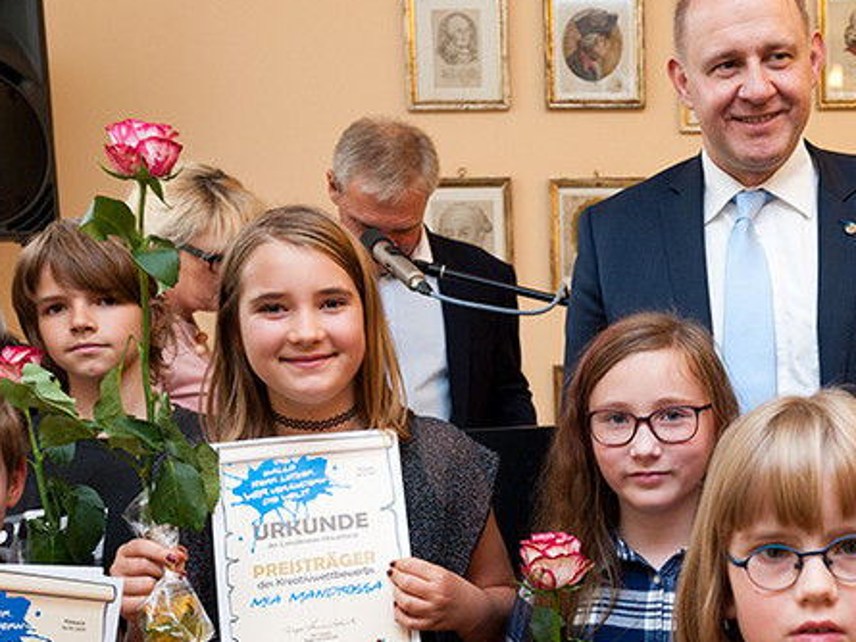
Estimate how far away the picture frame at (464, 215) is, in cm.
444.9
